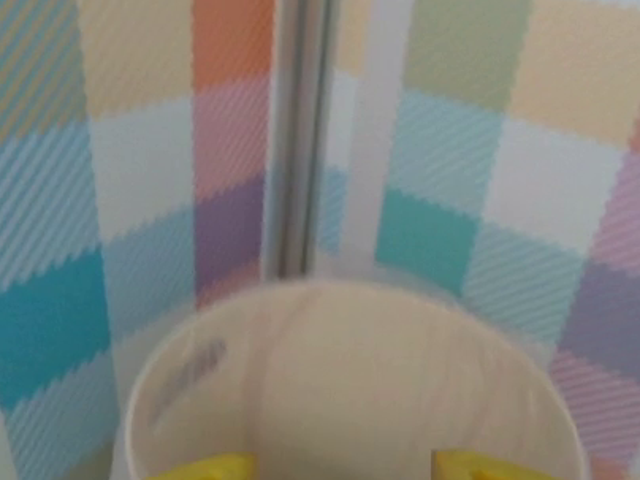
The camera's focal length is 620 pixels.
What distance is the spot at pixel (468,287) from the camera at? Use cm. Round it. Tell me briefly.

Its depth is about 53 centimetres.

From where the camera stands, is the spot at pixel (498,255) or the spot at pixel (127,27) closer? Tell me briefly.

The spot at pixel (127,27) is in front.

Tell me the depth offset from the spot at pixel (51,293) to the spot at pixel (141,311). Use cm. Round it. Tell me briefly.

It's 8 centimetres farther away.

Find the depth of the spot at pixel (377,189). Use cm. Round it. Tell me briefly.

The camera is 54 centimetres from the spot at pixel (377,189).

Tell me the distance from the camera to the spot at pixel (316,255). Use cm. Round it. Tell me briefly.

That's 61 centimetres.

